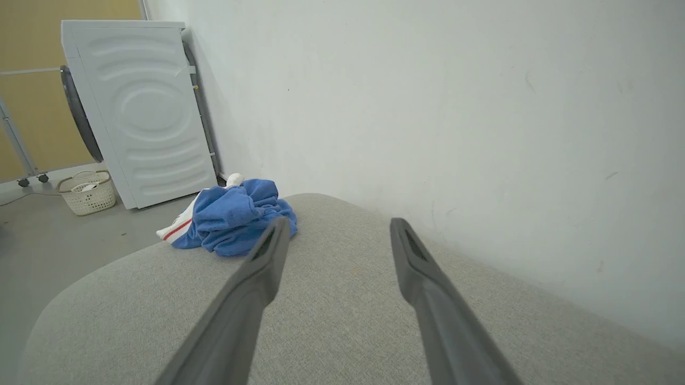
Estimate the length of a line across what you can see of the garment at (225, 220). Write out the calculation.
Actual size ≈ 22.0 cm
Opposite edges: (158, 234), (291, 208)
Size in the image = sqrt((291 - 158)^2 + (234 - 208)^2) = 136 px
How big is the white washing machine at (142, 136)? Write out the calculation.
Actual size ≈ 86.3 cm
Opposite edges: (116, 20), (157, 202)
Size in the image = sqrt((157 - 116)^2 + (202 - 20)^2) = 187 px
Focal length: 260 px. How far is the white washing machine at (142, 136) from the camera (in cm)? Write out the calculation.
Depth = focal length * actual size / size in the image = 260 * 86.3 / 187 = 120.0 cm
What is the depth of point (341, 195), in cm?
76.2
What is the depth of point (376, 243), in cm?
40.4
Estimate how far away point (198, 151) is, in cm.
147.5
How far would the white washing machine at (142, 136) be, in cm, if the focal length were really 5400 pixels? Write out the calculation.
Depth = focal length * actual size / size in the image = 5400 * 86.3 / 187 = 2492.1 cm
